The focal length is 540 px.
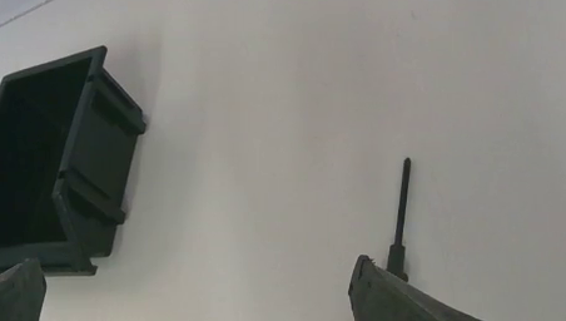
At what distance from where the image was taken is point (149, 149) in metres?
0.44

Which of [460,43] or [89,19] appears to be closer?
[460,43]

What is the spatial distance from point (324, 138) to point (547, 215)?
0.14 metres

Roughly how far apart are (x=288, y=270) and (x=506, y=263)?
122 mm

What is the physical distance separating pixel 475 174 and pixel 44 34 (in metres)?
0.48

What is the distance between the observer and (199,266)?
1.196 feet

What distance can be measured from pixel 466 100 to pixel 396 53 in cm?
6.5

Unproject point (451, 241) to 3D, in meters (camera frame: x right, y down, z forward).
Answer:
(0.093, 0.046, 0.319)

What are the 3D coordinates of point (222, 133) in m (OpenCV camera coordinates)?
(-0.048, -0.020, 0.419)

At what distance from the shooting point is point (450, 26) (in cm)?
39.7

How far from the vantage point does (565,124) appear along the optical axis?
0.33 meters

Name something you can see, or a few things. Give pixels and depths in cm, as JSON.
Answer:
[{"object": "screwdriver", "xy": [400, 206], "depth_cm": 33.8}]

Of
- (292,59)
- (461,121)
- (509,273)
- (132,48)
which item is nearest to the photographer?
(509,273)

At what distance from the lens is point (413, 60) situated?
15.45 inches

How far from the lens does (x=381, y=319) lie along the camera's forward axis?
12.6 cm

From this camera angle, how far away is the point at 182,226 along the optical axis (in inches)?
15.24

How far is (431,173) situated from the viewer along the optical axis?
345 mm

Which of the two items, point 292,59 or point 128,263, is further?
point 292,59
